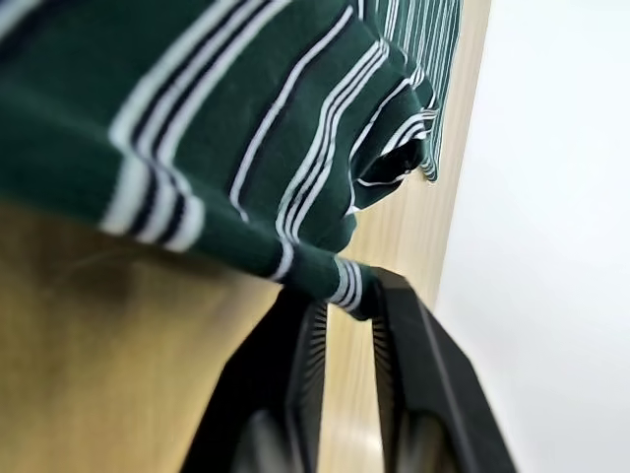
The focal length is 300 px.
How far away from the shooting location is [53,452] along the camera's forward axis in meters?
0.070

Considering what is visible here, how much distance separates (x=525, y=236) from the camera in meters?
0.580

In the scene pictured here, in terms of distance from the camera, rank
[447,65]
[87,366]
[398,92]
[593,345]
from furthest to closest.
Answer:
[593,345]
[447,65]
[398,92]
[87,366]

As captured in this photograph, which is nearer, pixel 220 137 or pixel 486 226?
pixel 220 137

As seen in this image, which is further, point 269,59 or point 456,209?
point 456,209

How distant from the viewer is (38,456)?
0.067m

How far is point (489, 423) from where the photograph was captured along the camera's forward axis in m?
0.053

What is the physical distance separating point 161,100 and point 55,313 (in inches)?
2.10

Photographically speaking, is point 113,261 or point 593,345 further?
point 593,345

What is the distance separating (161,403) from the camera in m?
0.093

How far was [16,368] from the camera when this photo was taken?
0.061m

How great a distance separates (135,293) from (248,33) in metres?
0.077

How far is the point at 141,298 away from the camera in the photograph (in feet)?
0.266

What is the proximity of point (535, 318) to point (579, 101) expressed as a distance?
0.402m

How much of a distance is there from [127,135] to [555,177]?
0.680 meters

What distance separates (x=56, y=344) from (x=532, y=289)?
701 millimetres

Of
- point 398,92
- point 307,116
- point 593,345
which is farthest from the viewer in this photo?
point 593,345

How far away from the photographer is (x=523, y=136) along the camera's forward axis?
0.561 meters

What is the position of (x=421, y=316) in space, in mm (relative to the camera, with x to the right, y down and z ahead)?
(23, 15, 69)

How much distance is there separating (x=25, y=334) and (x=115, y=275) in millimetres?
20

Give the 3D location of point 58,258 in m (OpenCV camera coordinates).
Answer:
(-0.057, 0.001, 0.064)

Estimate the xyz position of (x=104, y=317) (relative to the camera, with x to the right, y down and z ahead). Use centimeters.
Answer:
(-5.4, 1.6, 7.4)

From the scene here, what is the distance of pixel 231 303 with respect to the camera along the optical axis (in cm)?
10.9
